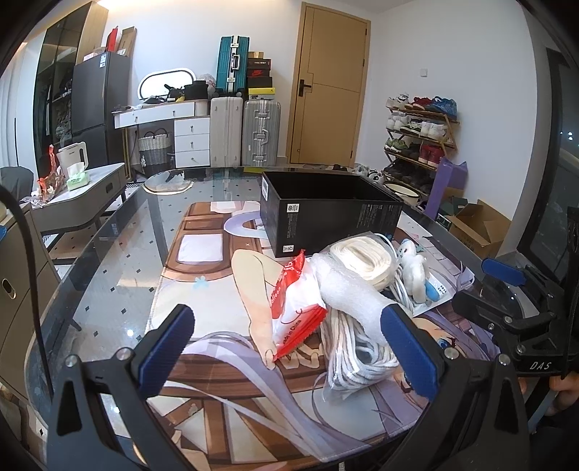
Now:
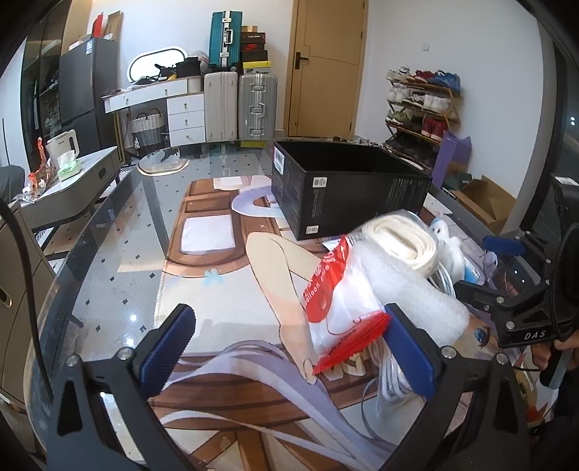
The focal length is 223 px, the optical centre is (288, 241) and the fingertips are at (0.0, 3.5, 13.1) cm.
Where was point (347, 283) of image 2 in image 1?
[300, 286]
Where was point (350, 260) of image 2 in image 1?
[306, 269]
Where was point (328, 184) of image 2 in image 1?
[300, 210]
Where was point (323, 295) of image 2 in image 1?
[282, 296]
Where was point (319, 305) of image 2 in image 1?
[279, 305]
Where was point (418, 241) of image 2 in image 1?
[376, 257]
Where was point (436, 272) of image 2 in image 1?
[393, 284]
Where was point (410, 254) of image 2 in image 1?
[366, 268]
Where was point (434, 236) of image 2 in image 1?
[394, 253]
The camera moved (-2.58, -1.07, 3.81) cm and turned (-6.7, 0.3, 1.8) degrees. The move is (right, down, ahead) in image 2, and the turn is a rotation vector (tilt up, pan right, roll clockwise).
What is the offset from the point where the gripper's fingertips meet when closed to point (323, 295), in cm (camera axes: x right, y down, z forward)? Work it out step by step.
In image 1: (282, 296)
Lens distortion: small
Corrected for the turn = (282, 296) rotated by (6.7, -0.3, -1.8) degrees = (282, 269)
Parallax in x = 282 − 323 = -41 px
Pixels from centre = 282 − 288 = -6 px
Depth = (focal length × move right − pixels from centre × move ahead) ÷ parallax = (223 × (-2.58) − (-6) × 3.81) ÷ (-41) = (-575.34 − (-22.86)) ÷ (-41) = -552.48 ÷ (-41) = 13.5 cm
Right of the camera ≈ 2.2 cm
Down from the camera ≈ 3.4 cm
Offset = (right, down, depth) − fingertips = (2.2, 3.4, 13.5) − (0.0, 3.5, 13.1) = (2.2, -0.1, 0.4) cm
Between the fingers? maybe
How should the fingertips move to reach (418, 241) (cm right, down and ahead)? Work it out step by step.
In image 1: (376, 257)
Lens distortion: too large to triangulate
Depth by eye ≈ 16.5 cm
Right of the camera ≈ 10.9 cm
Down from the camera ≈ 0.0 cm
Offset = (right, down, depth) − fingertips = (10.9, 0.0, 16.5) − (0.0, 3.5, 13.1) = (10.9, -3.5, 3.4) cm
Between the fingers? no
